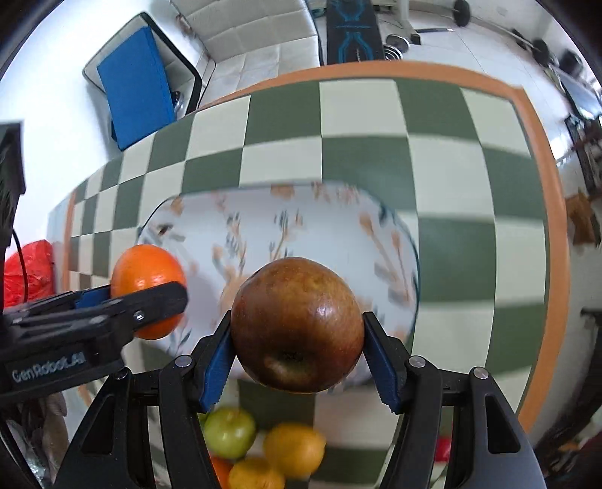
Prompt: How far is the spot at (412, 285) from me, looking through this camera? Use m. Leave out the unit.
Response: 0.159

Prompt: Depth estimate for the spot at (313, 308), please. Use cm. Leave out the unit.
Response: 8.9

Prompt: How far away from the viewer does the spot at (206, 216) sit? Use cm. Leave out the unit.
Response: 21.2

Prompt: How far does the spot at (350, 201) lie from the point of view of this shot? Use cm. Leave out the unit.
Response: 17.6

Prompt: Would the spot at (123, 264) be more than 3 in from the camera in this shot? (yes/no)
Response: yes

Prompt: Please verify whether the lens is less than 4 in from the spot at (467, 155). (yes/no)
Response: no

